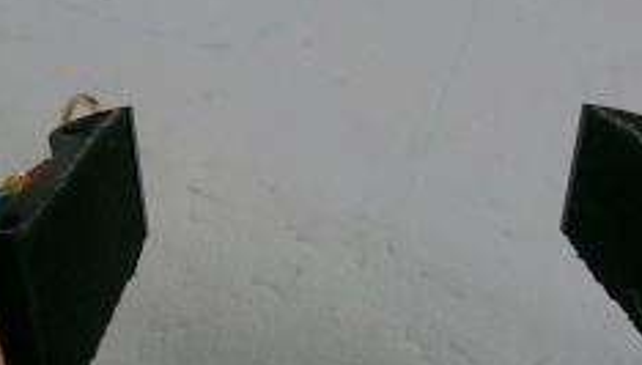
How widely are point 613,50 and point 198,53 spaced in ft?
0.552

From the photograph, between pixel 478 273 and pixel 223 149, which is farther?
pixel 223 149

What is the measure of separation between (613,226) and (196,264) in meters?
0.113

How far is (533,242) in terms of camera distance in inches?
7.30

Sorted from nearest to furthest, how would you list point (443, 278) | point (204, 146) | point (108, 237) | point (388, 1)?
point (108, 237) < point (443, 278) < point (204, 146) < point (388, 1)

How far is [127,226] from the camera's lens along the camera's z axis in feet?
0.336

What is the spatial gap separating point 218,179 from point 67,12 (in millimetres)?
110

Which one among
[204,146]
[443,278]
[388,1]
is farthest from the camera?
[388,1]

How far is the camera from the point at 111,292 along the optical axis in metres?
0.094

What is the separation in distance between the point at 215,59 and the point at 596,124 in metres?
0.158

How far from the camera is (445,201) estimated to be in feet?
0.633

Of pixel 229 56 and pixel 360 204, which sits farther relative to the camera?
pixel 229 56

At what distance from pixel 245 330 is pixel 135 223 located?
6.3cm

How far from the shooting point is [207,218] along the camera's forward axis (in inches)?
7.19

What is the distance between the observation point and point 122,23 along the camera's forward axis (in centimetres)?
23.7

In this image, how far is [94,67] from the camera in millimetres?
221

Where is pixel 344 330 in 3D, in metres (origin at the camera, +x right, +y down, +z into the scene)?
(0.006, 0.040, 0.163)

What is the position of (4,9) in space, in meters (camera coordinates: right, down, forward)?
(-0.130, -0.071, 0.238)

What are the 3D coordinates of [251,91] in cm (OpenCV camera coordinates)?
(-2.6, -3.3, 21.8)

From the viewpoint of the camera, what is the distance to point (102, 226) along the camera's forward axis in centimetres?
9.2

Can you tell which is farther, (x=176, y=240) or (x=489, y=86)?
(x=489, y=86)

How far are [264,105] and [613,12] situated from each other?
0.164 meters

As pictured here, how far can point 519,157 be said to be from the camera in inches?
8.15
